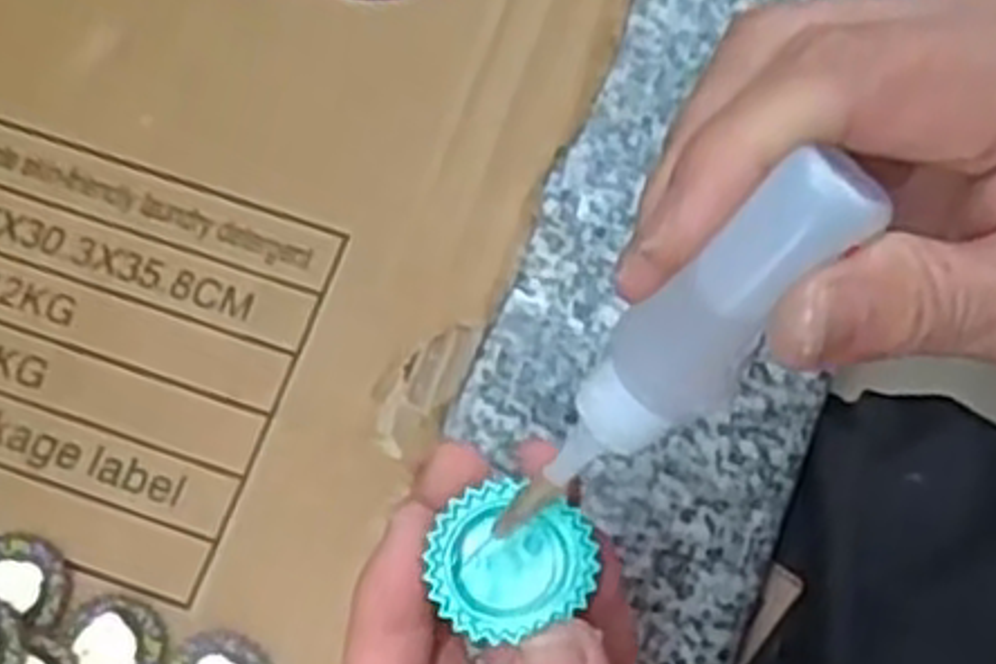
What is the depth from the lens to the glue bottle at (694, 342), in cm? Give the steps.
Edge pixels: (847, 160), (501, 538)
Real size parallel to the image plane ≈ 8.8 cm
Size in pixels = √((847 − 501)² + (538 − 160)²) = 512 px
Focal length ≈ 1430 px
Depth = focal length × real size ÷ size in pixels = 1430 × 8.8 ÷ 512 = 24.6 cm
